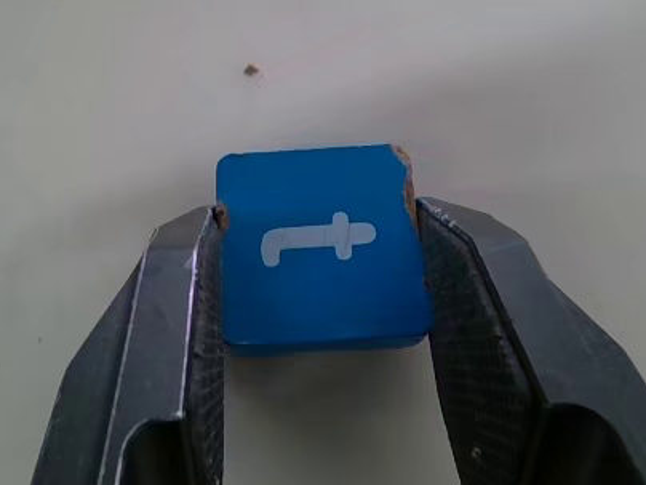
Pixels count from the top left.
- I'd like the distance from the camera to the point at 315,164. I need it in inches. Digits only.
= 4.1
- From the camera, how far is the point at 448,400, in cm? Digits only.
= 8.7
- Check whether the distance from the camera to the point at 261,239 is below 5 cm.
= nope
